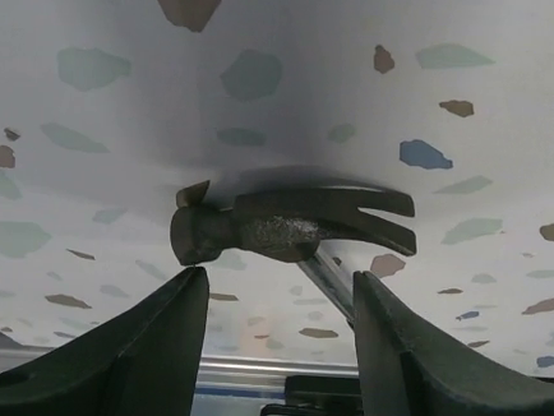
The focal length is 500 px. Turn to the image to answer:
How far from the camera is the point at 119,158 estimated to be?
0.133m

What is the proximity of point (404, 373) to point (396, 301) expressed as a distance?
38mm

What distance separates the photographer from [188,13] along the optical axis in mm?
91

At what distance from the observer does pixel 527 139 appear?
111mm

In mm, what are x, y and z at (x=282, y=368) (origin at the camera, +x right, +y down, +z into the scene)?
(4, 96, 301)

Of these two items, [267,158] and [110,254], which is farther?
[110,254]

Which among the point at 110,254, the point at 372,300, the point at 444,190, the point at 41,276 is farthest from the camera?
the point at 41,276

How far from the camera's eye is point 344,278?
169 mm

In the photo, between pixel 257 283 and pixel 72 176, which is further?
pixel 257 283

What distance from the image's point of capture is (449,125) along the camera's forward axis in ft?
0.360

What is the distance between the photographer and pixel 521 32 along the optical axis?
0.087m

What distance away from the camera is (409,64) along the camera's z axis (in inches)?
3.77

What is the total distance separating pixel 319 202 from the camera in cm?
12.6

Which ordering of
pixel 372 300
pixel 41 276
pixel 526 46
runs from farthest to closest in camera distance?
pixel 41 276, pixel 372 300, pixel 526 46

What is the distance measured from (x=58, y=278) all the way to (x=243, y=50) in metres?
0.151

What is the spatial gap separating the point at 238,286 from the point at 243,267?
0.062 feet

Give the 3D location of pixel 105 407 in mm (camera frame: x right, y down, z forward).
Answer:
(-24, 28, 71)

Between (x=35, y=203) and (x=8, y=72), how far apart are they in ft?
0.192

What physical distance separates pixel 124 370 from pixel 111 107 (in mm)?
63

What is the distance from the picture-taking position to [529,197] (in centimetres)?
13.0

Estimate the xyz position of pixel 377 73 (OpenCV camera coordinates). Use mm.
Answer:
(20, -27, 99)

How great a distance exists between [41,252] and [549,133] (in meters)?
0.171

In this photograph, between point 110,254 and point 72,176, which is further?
point 110,254
